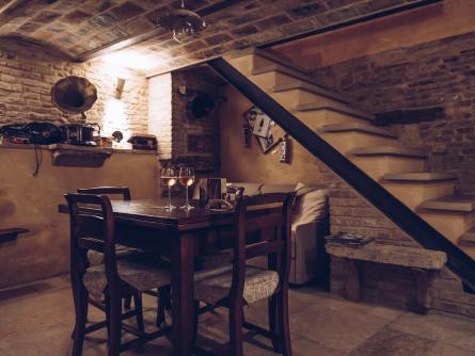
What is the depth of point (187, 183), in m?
2.176
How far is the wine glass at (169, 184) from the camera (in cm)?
220.9
